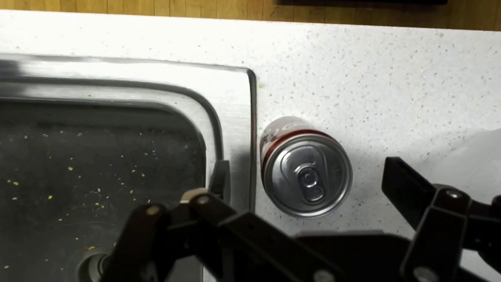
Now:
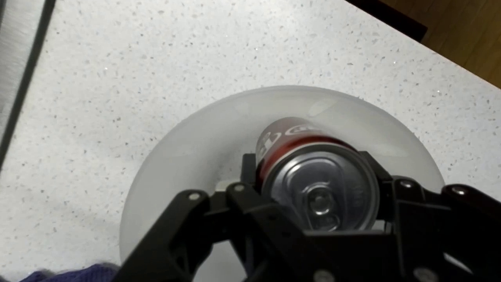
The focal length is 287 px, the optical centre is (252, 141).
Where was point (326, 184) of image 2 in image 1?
moved
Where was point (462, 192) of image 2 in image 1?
on the gripper
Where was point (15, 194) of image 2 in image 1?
out of view
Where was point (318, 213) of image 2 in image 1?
moved
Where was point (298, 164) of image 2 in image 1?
moved
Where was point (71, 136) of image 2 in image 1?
hidden
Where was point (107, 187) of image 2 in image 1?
hidden
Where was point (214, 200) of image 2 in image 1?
on the gripper
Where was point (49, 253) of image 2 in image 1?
out of view
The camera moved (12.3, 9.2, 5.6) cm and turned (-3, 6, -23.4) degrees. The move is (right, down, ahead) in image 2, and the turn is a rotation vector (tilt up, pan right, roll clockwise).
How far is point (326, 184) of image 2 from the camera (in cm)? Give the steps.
Same point in image 1: it moved, so can't triangulate
Depth by eye ≈ 13.8 cm
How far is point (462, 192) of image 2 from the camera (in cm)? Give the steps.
Same point in image 1: it moves with the camera, so can't triangulate
Depth by eye ≈ 11.5 cm
